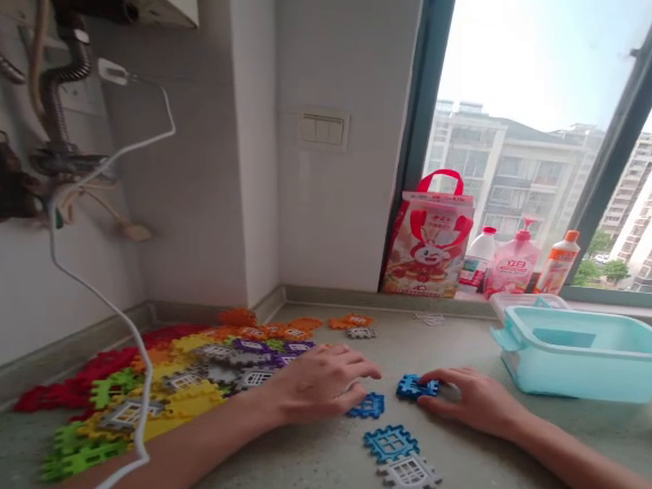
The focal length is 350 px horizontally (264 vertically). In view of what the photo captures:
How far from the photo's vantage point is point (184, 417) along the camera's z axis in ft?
1.248

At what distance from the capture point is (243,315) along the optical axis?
0.630 m

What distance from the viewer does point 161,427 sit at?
0.358 m

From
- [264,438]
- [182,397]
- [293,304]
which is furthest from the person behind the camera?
[293,304]

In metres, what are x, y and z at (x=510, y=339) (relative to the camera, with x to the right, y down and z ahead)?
(0.276, 0.184, 0.459)

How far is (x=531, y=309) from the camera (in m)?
0.515

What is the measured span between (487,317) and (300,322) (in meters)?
0.412

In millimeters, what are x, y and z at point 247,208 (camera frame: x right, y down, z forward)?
(-113, -66, 605)

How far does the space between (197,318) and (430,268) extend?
1.516 ft

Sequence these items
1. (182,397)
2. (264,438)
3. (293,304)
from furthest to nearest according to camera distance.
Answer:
(293,304), (182,397), (264,438)

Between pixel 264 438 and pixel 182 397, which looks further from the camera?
pixel 182 397

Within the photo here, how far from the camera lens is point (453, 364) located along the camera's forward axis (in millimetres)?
510

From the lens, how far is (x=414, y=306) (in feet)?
2.526

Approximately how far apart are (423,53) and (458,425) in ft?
2.725

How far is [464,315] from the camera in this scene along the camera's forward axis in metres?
0.724

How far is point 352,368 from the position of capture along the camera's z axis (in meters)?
0.389

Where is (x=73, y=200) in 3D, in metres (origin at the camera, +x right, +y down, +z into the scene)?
(-0.289, -0.060, 0.514)

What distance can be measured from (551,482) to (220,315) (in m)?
0.573

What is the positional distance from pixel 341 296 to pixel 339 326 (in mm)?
160

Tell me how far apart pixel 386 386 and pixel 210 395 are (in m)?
0.219

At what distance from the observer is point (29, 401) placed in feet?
1.445
